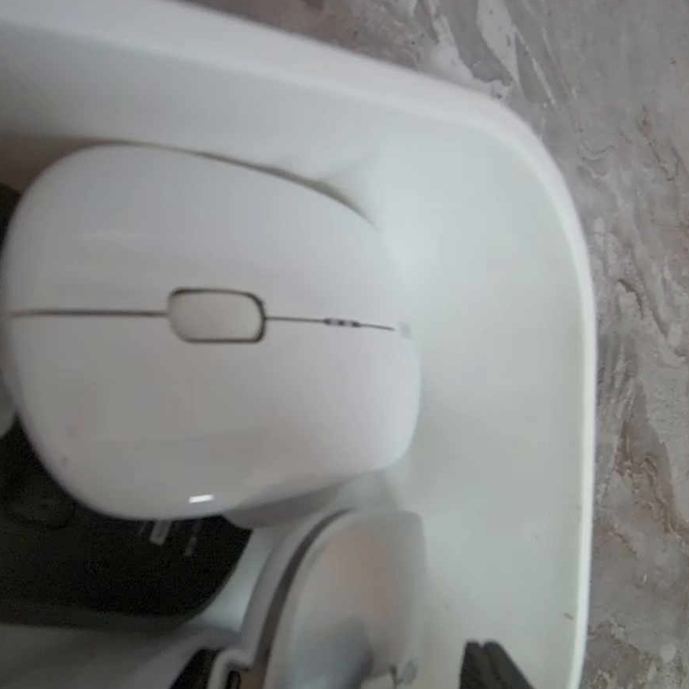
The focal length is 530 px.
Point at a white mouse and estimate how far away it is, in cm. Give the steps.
Location: (206, 351)
Edges: (206, 157), (206, 515)
Apparent size = 515 - 157 = 358 px
Real size ≈ 5.4 cm
Depth = focal length × real size / apparent size = 530 × 5.4 / 358 = 8.0 cm
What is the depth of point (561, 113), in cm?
22.4
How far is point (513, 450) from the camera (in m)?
0.139
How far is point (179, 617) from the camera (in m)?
0.105
